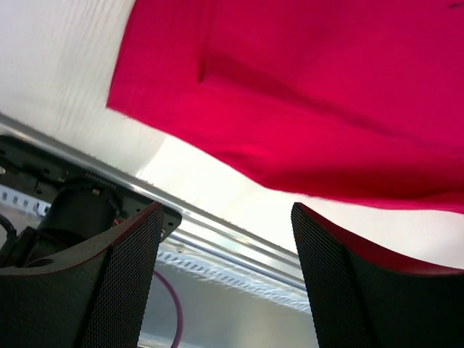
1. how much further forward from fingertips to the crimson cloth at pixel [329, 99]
4.2 in
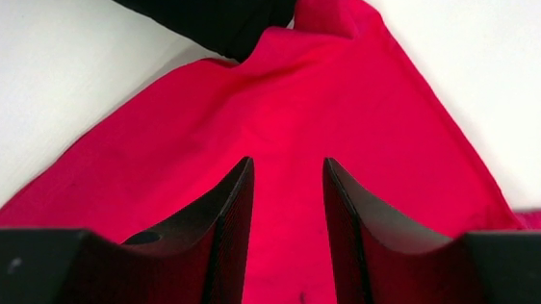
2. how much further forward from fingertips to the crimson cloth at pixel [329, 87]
7.6 in
